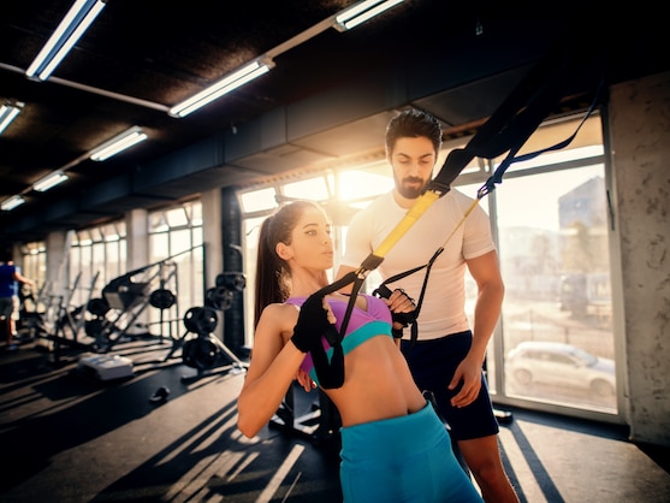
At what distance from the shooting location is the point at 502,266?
4.19 meters

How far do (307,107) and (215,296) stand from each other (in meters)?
2.69

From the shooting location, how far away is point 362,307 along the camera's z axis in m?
1.22

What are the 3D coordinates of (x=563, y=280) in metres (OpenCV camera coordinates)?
(2.10, 0.27, 3.92)

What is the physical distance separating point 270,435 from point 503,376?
2.33 meters

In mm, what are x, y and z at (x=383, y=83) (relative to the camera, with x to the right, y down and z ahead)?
(410, -1439, 3580)

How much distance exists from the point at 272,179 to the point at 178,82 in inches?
97.3

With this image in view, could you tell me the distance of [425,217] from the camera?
1.58 m

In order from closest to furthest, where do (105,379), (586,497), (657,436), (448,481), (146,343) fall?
(448,481), (586,497), (657,436), (105,379), (146,343)

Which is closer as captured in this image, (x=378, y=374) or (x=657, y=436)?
(x=378, y=374)

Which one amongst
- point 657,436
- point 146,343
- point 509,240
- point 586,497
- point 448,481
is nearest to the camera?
point 448,481

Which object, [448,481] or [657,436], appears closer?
[448,481]

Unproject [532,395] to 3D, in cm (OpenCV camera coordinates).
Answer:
(187, 136, 402)

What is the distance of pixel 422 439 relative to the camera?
940 mm

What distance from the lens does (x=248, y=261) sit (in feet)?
22.1

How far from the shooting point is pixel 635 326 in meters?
3.19

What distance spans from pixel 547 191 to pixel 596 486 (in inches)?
96.2

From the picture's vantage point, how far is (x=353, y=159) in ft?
17.2

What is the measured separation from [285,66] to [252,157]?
1419 millimetres

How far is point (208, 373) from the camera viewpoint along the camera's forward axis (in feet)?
17.4

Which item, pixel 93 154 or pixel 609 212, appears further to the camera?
pixel 93 154

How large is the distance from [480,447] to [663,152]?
2895 mm

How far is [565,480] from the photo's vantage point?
2689 millimetres
